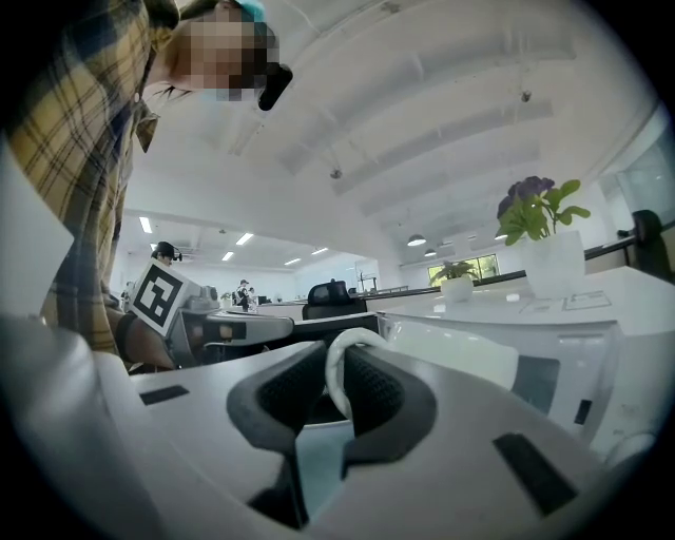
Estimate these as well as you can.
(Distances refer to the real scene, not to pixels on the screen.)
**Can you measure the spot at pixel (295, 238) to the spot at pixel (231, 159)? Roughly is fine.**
182 centimetres

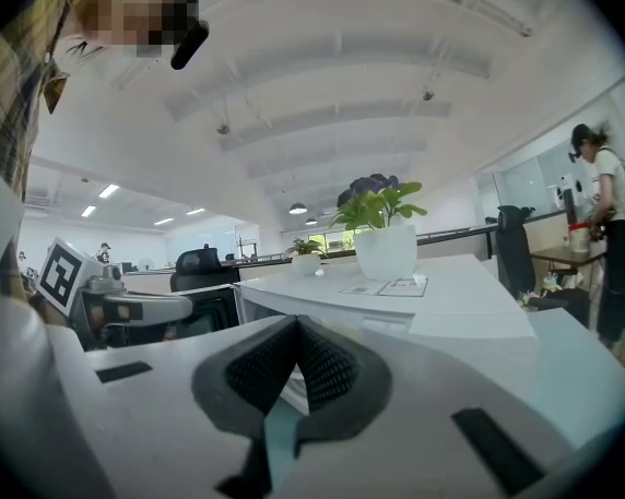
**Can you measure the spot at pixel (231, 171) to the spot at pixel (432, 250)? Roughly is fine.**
439 centimetres

